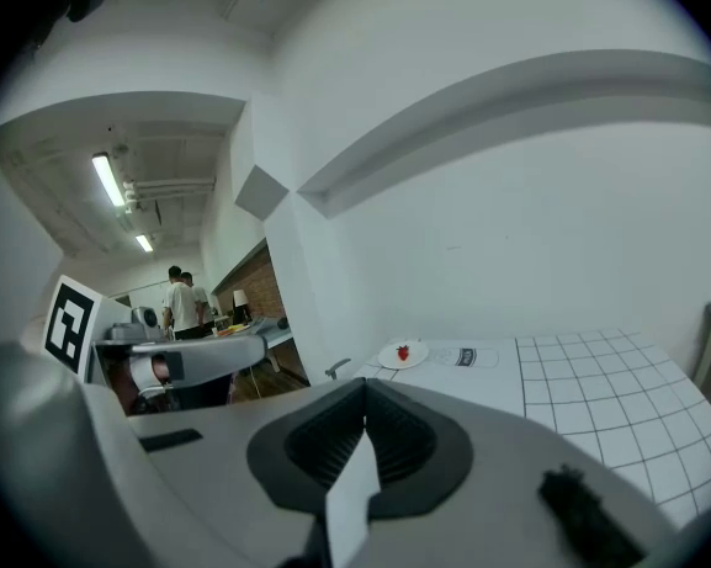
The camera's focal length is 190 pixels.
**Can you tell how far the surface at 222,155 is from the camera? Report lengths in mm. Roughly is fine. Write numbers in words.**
one thousand eight hundred five millimetres

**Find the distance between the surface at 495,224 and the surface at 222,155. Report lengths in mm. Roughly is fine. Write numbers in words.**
two thousand eight hundred seventy-eight millimetres

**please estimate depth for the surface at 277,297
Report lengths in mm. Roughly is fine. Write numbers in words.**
one thousand six hundred forty millimetres

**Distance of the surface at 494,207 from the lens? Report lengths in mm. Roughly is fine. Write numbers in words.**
four hundred fifty-one millimetres

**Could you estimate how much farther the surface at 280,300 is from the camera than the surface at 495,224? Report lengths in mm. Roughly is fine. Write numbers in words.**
one thousand one hundred fifty-two millimetres

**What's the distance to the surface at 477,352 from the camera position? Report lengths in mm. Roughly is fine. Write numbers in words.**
four hundred twenty-seven millimetres

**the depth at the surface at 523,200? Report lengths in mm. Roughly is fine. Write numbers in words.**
three hundred ninety millimetres

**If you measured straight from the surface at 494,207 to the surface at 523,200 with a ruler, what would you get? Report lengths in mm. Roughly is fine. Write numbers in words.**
eighty-eight millimetres

